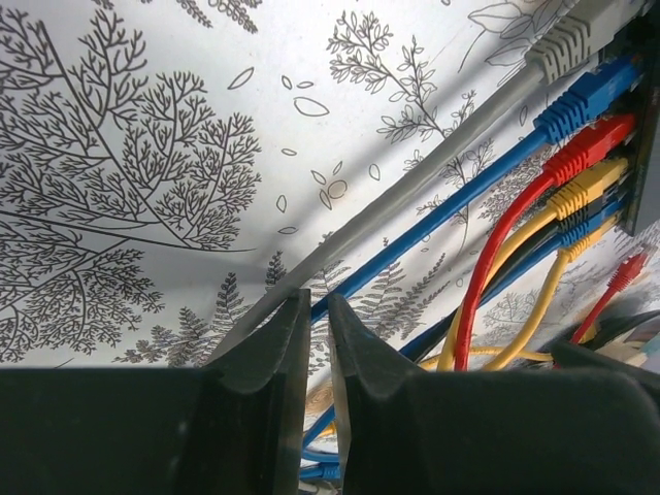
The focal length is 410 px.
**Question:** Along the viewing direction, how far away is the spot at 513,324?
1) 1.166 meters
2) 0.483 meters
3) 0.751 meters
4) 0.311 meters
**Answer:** 4) 0.311 meters

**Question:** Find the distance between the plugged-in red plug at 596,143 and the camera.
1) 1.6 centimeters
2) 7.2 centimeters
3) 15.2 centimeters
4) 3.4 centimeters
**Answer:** 3) 15.2 centimeters

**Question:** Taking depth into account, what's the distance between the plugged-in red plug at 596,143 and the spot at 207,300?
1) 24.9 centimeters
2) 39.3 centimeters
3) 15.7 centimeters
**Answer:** 3) 15.7 centimeters

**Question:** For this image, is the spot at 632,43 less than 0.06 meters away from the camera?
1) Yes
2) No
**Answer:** 2) No

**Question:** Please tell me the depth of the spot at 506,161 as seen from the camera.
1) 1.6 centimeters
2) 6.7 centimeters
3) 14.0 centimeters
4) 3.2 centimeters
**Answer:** 3) 14.0 centimeters

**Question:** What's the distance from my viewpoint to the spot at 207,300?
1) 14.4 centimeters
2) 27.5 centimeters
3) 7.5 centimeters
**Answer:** 1) 14.4 centimeters

